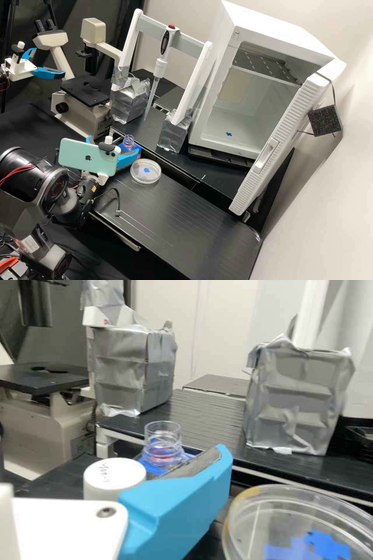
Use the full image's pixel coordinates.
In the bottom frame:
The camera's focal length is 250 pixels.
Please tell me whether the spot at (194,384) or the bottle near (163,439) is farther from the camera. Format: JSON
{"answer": "spot at (194,384)"}
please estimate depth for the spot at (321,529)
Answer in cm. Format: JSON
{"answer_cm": 14.5}
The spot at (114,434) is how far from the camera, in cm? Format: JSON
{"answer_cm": 31.2}
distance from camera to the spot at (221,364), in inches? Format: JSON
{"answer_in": 44.1}
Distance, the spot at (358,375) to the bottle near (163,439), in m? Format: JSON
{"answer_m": 0.228}
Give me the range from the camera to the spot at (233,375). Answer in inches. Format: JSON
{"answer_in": 43.9}
